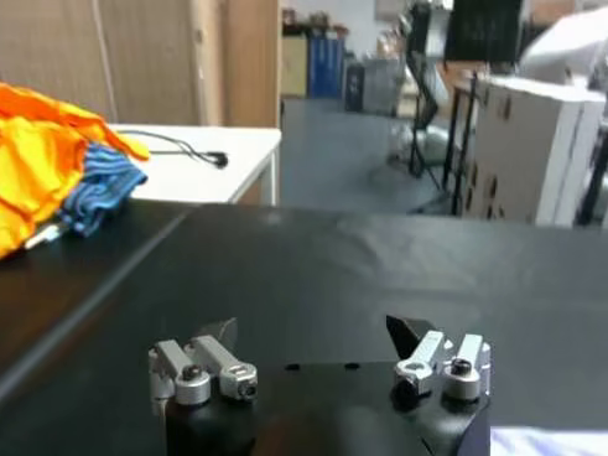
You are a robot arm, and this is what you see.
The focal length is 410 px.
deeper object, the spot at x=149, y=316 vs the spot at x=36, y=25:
the spot at x=36, y=25
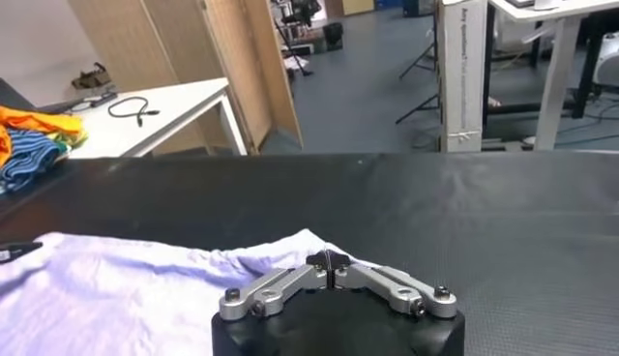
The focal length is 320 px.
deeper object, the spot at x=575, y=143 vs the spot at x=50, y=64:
the spot at x=50, y=64
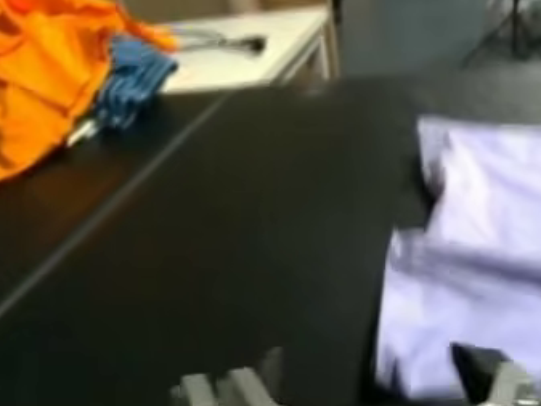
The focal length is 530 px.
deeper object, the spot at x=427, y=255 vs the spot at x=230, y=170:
the spot at x=230, y=170
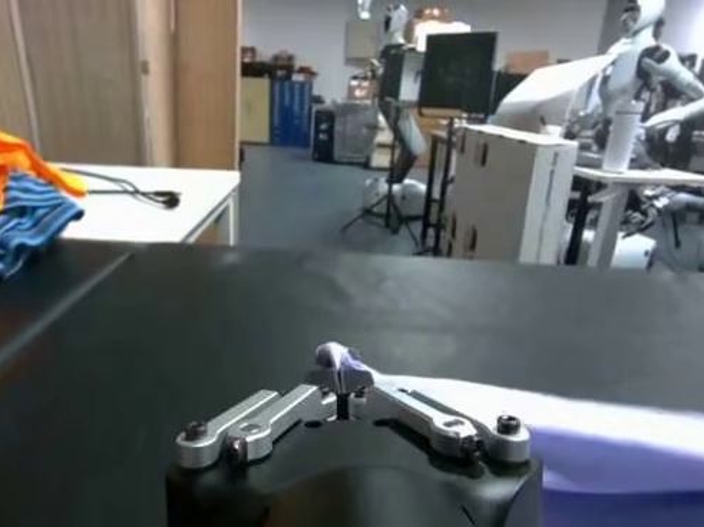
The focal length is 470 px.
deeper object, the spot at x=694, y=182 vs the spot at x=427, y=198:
the spot at x=427, y=198
